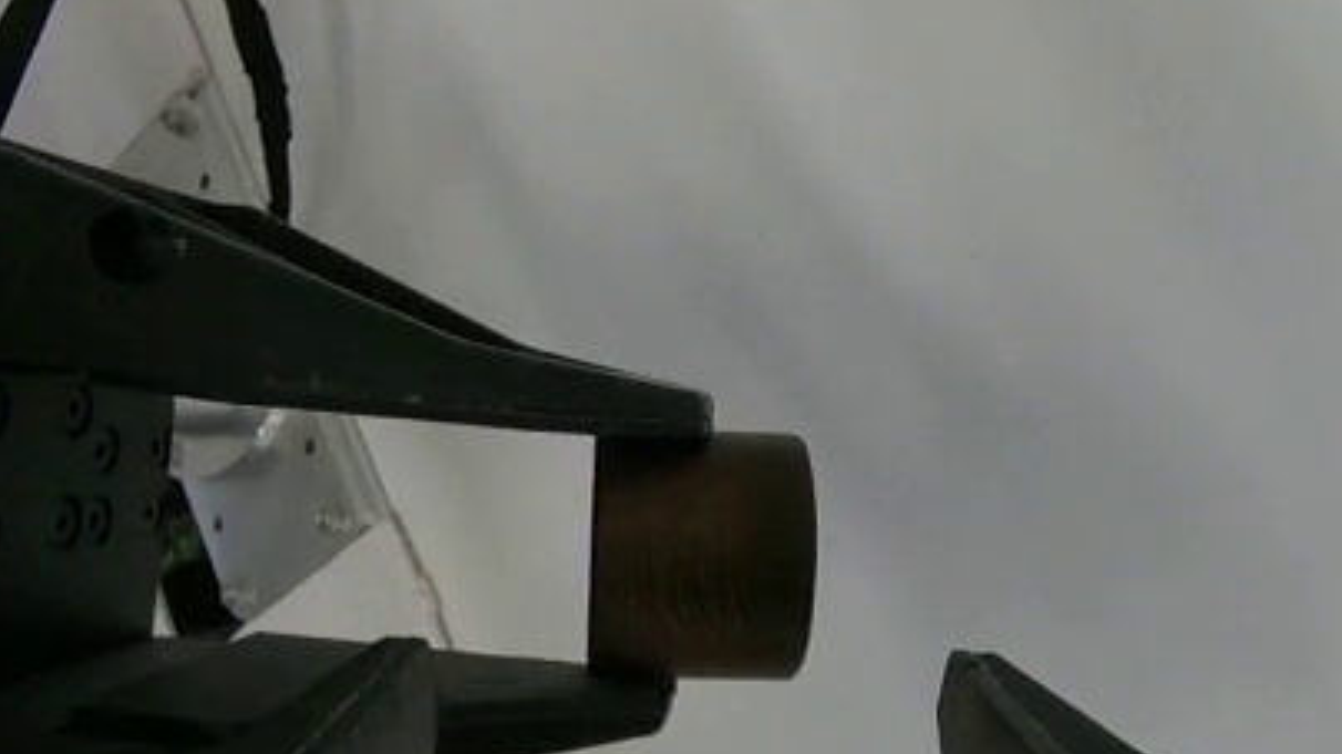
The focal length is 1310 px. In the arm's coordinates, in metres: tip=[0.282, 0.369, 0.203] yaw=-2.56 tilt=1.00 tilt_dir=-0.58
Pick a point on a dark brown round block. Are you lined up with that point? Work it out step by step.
Dark brown round block: pixel (702, 536)
Where the gripper would land, going straight down: (802, 653)
Offset right in the image ≈ -0.010 m
Offset up in the image ≈ 0.016 m
Image right, in the arm's axes = (cos(yaw), sin(yaw)) = (cos(-2.56), sin(-2.56)) = (-0.836, -0.549)
Image up, in the arm's axes = (-sin(yaw), cos(yaw)) = (0.549, -0.836)
Move = offset right · image right + offset up · image up = -0.010 · (-0.836, -0.549) + 0.016 · (0.549, -0.836) = (0.017, -0.008) m
Goal = tip + move = (0.282, 0.369) + (0.017, -0.008) = (0.299, 0.361) m
Distance to move = √(0.017² + (-0.008)²) = 0.019 m
Lined up (within 0.02 m)? 0.019 < 0.02, so yes
